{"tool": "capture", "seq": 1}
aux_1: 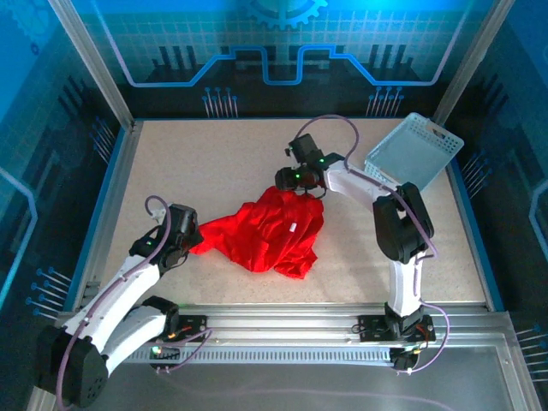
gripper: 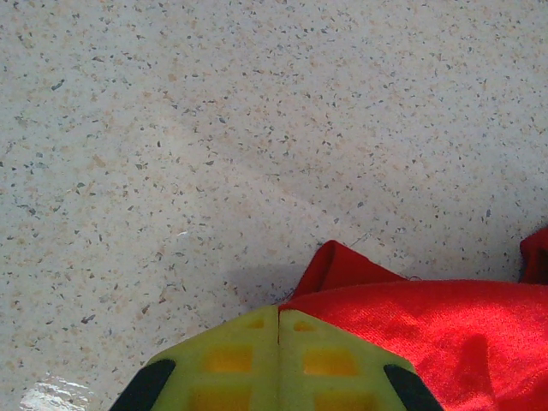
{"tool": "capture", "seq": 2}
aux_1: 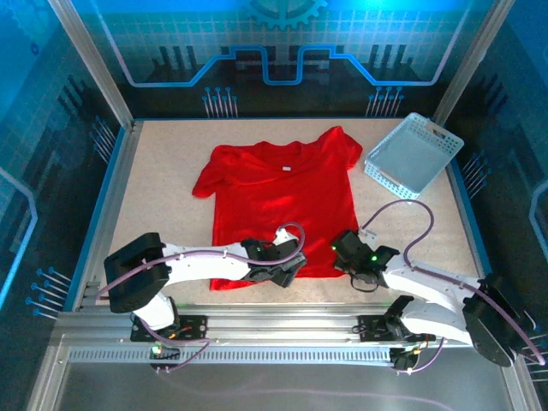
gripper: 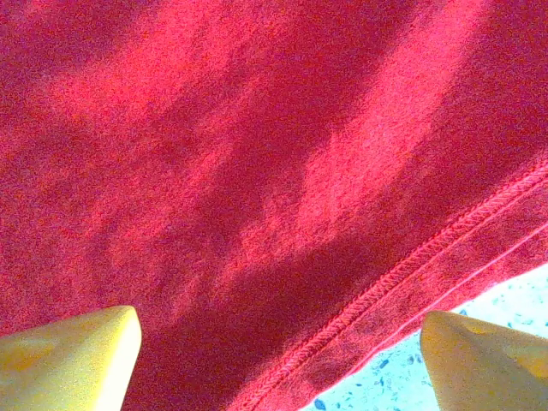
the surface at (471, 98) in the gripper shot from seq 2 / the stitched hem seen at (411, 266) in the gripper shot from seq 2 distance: 2.4 inches.
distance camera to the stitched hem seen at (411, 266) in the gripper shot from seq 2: 4.4 inches.
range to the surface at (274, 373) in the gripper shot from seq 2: 4.5 inches.
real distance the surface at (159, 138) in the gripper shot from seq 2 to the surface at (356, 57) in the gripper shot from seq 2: 3.1 inches.
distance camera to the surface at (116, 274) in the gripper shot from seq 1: 6.4 inches.
